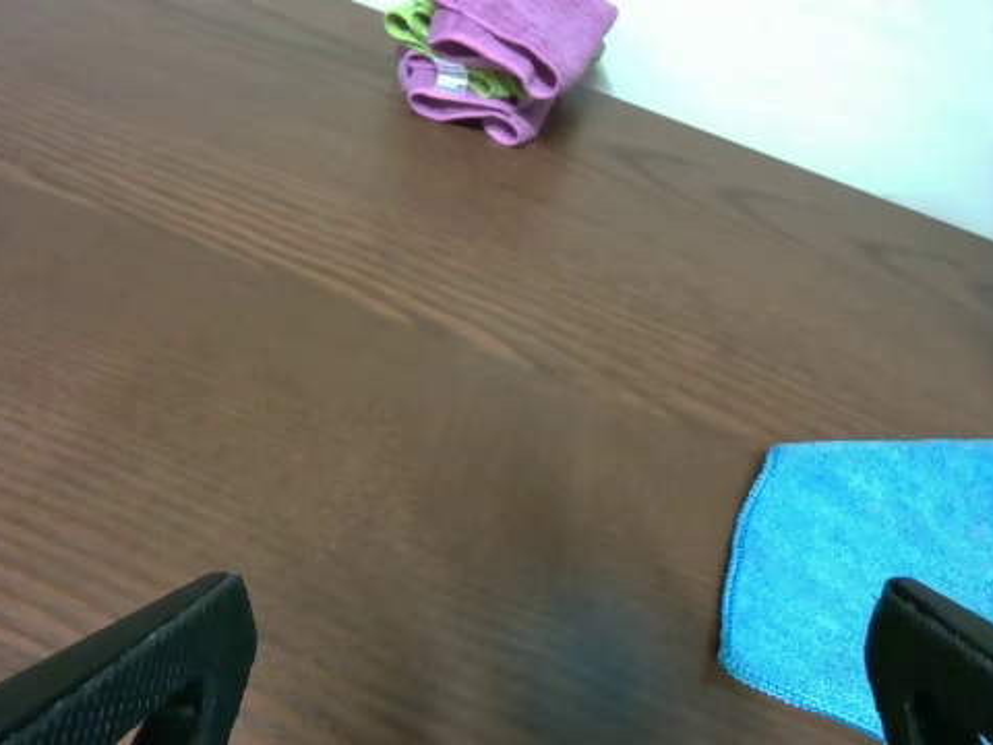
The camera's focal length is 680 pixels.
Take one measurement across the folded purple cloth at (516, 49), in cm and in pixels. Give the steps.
Real span ≈ 10.8 cm
Edges: (435, 49), (596, 49)
Apparent span = 596 − 435 = 161 px
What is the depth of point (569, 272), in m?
0.388
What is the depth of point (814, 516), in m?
0.306
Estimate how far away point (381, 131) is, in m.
0.441
